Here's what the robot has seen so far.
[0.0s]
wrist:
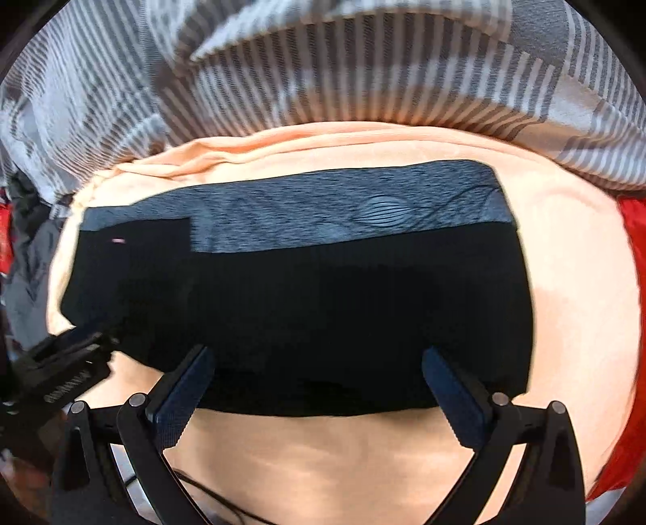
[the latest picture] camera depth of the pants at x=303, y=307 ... 18.1 cm
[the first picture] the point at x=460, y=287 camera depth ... 15.1 cm
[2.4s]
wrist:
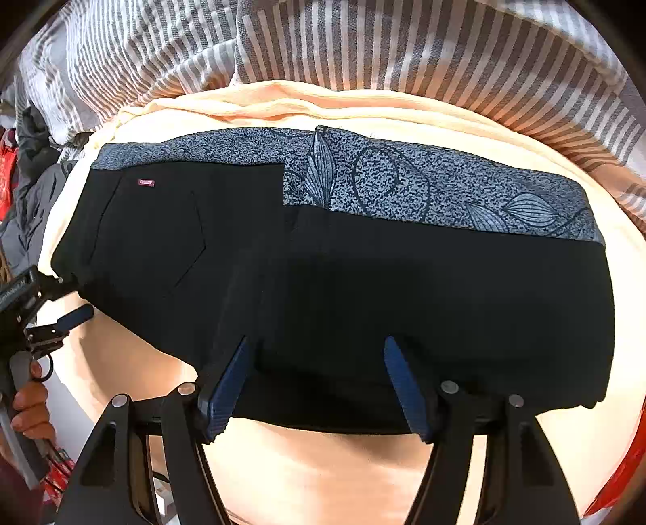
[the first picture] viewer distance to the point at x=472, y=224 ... 15.3 cm
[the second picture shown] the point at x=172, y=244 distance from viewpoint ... 18.2 cm
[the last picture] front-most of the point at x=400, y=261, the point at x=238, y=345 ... the point at x=238, y=345
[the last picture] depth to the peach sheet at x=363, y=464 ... 13.0 cm
